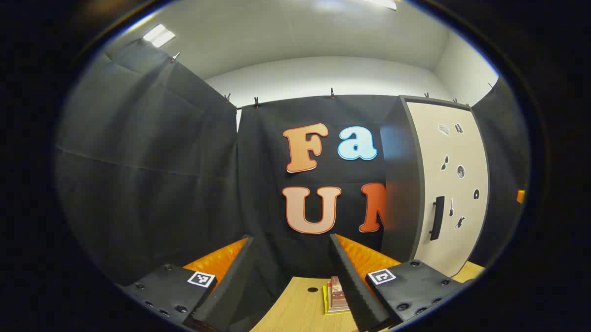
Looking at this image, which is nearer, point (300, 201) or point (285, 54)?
point (300, 201)

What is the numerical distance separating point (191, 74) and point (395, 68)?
2011 millimetres

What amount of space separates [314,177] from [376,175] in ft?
1.241

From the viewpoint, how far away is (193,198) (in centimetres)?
56.2

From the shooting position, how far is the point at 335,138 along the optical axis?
0.961 m

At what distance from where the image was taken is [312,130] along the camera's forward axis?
1007 millimetres

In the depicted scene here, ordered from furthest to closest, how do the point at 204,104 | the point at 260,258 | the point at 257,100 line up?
the point at 257,100
the point at 260,258
the point at 204,104

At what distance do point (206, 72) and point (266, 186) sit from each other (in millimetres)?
1921

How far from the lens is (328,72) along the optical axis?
1.296m

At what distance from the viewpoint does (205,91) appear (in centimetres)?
68.0

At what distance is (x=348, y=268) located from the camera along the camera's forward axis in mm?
82

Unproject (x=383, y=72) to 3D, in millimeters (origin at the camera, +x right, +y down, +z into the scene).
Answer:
(977, -1155, 1229)

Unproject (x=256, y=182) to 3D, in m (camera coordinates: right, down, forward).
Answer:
(-0.253, 0.125, 0.999)

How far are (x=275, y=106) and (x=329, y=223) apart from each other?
100.0cm

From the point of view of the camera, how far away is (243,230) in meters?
0.910

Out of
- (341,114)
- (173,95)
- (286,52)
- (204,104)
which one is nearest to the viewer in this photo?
(173,95)

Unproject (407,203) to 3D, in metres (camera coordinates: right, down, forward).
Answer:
(0.415, 0.156, 0.461)

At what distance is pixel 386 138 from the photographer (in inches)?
25.88

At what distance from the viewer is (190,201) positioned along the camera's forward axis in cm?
53.9

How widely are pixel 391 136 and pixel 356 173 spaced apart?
1.157 feet

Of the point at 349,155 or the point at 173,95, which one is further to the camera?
the point at 349,155

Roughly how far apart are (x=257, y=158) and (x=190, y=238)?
27.75 inches

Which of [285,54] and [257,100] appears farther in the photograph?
[285,54]
